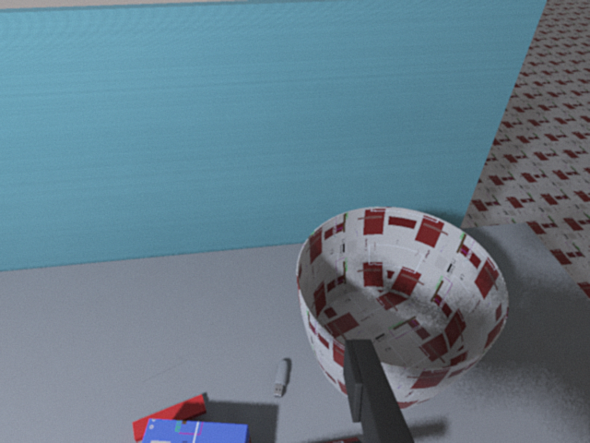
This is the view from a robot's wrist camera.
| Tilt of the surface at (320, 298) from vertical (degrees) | 13 |
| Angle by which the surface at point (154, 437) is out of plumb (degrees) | 90 |
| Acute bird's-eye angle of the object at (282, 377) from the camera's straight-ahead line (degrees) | 8 |
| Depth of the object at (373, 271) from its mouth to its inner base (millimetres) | 124 |
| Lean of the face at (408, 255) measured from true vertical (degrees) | 10 |
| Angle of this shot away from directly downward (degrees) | 48 |
